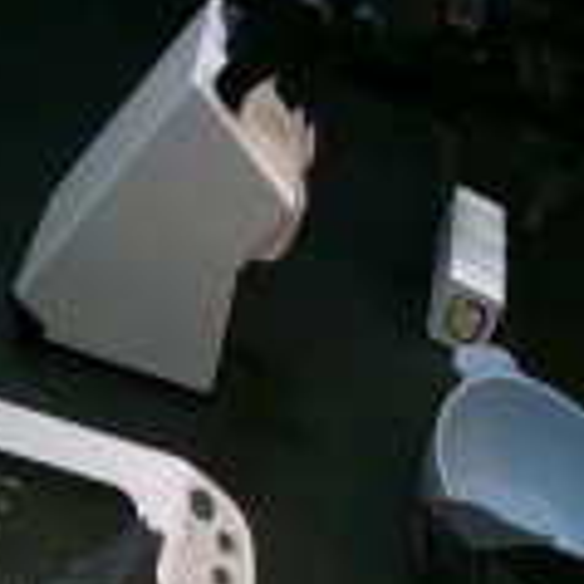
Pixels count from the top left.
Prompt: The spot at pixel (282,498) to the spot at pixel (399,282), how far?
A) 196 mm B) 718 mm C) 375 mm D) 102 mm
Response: A

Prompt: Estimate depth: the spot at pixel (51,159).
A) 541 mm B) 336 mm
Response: A

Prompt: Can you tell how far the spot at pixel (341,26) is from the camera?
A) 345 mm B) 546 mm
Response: A

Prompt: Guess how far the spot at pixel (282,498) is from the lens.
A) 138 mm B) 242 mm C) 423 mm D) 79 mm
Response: C

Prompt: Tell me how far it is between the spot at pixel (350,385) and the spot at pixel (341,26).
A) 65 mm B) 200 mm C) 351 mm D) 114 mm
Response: B

